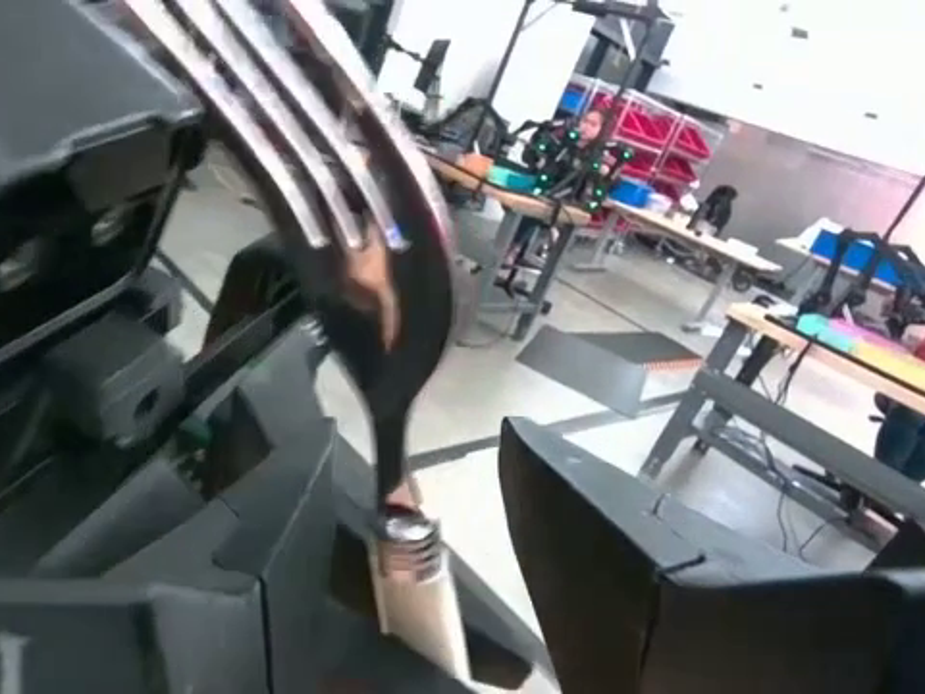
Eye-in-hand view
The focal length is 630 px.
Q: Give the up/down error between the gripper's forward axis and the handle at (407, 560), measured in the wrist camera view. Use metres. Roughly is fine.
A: down: 0.02 m
